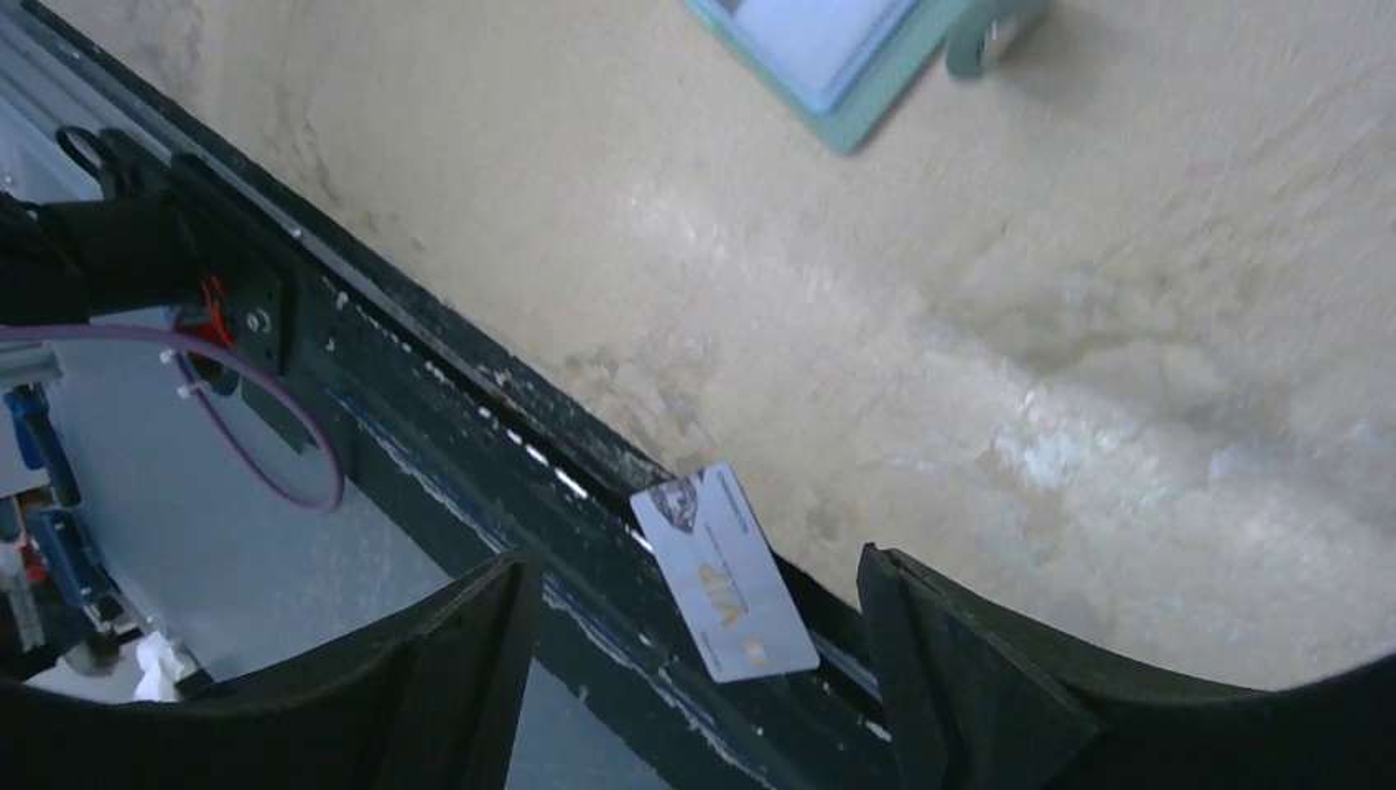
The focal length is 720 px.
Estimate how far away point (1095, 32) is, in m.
0.168
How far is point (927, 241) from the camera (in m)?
0.204
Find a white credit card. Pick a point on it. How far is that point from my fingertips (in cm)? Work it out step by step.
Where the fingertips would meet: pixel (698, 580), depth ≈ 14.6 cm
White credit card: pixel (695, 514), depth ≈ 28.2 cm
Ahead = object depth − fingertip depth = 28.2 − 14.6 = 13.6 cm
Right of the fingertips ≈ -0.3 cm
Down from the fingertips ≈ 0.8 cm
Distance = √(ahead² + right² + down²) = √(13.6² + (-0.3)² + 0.8²) = 13.6 cm
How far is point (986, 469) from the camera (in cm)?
21.5
